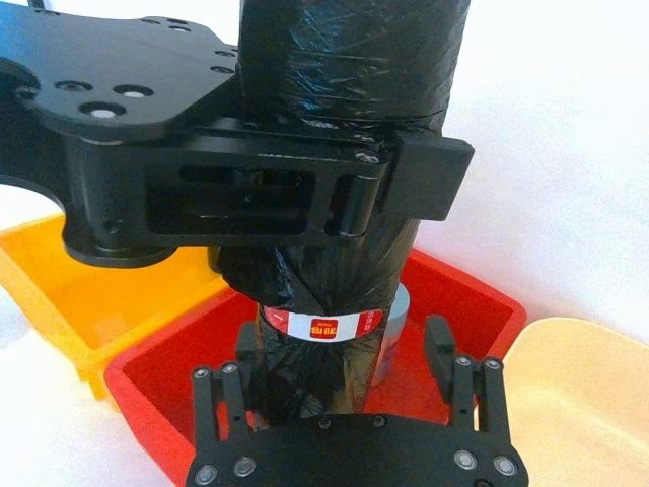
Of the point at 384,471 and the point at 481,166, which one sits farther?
the point at 481,166

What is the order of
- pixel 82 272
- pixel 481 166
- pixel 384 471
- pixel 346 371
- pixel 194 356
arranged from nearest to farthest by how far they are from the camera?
pixel 384 471
pixel 346 371
pixel 194 356
pixel 481 166
pixel 82 272

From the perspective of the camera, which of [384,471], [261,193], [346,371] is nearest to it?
[261,193]

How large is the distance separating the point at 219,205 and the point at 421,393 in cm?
29.0

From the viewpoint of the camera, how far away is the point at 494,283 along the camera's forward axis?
1.107 feet

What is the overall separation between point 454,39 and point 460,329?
0.978 feet

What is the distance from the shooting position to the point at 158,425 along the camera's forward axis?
20.8 centimetres

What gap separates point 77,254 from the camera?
6.5 cm

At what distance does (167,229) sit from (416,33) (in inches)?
2.34

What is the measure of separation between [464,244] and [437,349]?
0.206 metres

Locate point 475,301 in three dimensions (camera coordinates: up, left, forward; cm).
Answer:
(-4.8, -12.2, 32.3)

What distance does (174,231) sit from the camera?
0.069 m

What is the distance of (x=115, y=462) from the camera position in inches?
10.15

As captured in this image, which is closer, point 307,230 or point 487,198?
point 307,230

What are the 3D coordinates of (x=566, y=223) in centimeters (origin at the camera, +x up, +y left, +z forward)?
(1.4, -17.3, 28.4)

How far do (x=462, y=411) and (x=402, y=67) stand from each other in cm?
10.7

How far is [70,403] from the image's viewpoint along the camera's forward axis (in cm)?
28.7

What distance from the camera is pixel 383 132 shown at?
86mm

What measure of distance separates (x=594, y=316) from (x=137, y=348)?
32.3cm

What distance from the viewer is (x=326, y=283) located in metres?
0.103

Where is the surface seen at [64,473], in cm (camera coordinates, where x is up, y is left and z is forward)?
(-14.6, 16.4, 25.0)

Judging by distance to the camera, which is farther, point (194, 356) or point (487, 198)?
point (487, 198)

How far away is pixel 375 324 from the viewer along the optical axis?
122mm
